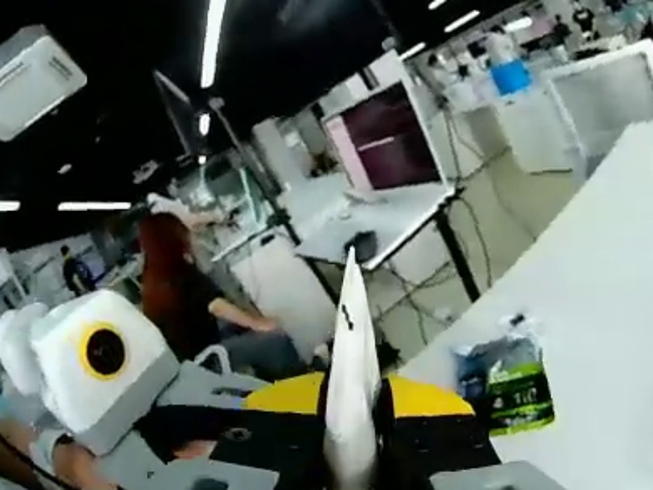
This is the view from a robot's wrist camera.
whether the table located at (x=630, y=248) is farther from the viewer than the point at (x=138, y=450)
Answer: Yes
How far is the point at (x=508, y=119) from me, looking through this camera, in inches?
Answer: 98.2 inches
What's the range from the camera to the point at (x=267, y=216), in inches?
Answer: 57.3 inches
Which has the lower depth value, the point at (x=511, y=22) or the point at (x=424, y=214)?
Answer: The point at (x=424, y=214)
